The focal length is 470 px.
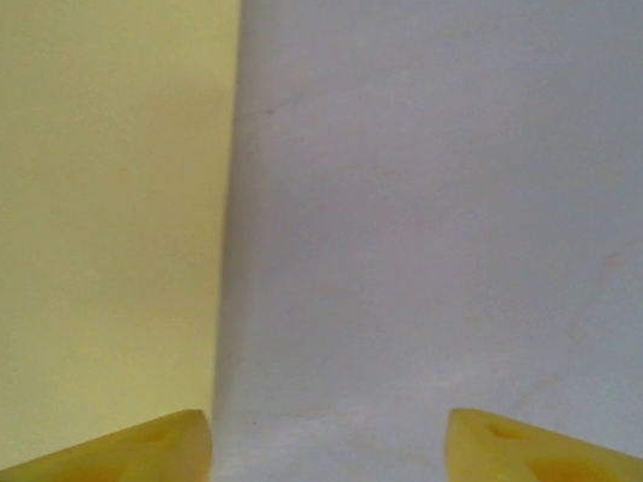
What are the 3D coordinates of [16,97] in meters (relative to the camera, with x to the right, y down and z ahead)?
(-0.082, -0.039, 0.126)

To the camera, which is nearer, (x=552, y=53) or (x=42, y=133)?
(x=42, y=133)

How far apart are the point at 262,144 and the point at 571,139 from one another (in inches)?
3.95

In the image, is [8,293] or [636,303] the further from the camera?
[636,303]

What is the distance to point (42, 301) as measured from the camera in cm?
13.4

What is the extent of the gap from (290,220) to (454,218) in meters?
0.053

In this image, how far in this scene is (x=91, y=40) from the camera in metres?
0.127

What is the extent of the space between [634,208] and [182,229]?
0.151m

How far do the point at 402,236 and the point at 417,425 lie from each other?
66 mm

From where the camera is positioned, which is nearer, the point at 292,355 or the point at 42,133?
the point at 42,133

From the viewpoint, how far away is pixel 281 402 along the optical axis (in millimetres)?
150

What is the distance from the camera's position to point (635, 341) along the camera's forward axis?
0.170 meters

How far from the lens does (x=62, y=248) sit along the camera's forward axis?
13.3 cm

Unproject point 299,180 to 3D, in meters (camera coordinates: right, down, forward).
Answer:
(-0.006, -0.018, 0.142)

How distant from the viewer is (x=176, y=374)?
14.3 cm

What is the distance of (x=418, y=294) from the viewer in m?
0.153

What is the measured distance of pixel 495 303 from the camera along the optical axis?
0.519 feet

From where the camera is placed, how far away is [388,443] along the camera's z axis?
159 mm

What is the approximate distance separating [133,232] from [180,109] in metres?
0.038

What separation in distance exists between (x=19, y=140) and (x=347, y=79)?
0.093 metres

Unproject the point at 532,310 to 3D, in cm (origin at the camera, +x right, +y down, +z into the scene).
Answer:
(7.2, 2.4, 16.1)
